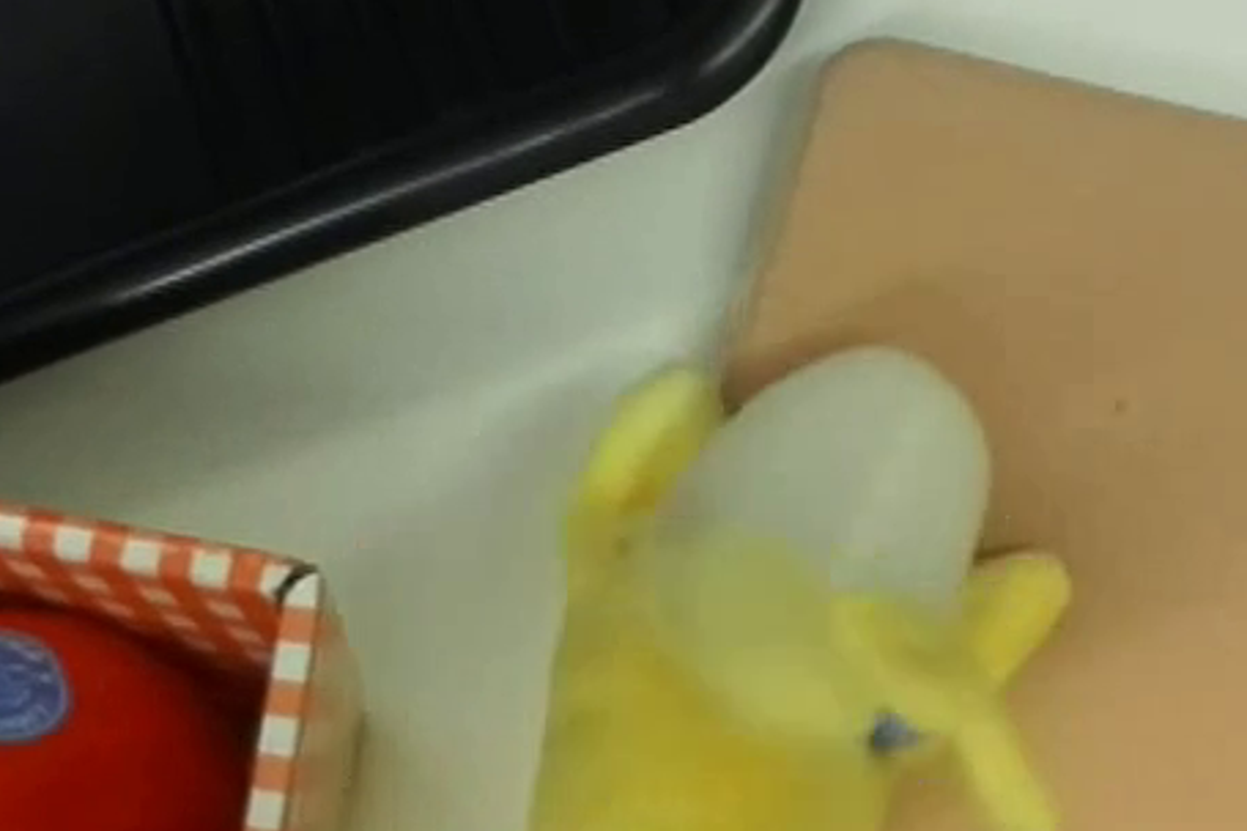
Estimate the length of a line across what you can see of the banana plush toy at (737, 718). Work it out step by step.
Real span ≈ 7.4 cm
Endpoints: (552, 708), (1014, 734)
Apparent span = √((1014 − 552)² + (734 − 708)²) = 463 px
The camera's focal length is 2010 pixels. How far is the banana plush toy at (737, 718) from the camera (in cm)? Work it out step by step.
Distance from the camera = focal length × real span / apparent span = 2010 × 7.4 / 463 = 32.1 cm
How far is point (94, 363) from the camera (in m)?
0.394
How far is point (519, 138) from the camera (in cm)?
35.0
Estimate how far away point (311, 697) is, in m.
0.290
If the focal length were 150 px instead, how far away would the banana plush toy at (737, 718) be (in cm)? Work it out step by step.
Distance from the camera = focal length × real span / apparent span = 150 × 7.4 / 463 = 2.4 cm
